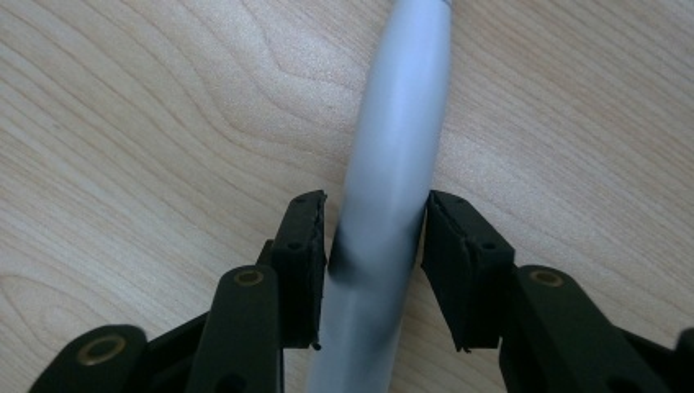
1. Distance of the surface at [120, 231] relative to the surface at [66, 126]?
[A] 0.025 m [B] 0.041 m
[B]
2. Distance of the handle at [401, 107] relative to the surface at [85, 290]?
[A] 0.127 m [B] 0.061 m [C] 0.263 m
[A]
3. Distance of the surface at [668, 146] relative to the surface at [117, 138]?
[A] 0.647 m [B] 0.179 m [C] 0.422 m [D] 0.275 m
[B]
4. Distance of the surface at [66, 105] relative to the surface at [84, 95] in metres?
0.007 m.
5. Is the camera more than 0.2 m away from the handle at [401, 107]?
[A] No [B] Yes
[A]
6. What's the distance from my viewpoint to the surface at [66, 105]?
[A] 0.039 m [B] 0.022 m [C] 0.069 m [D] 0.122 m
[D]
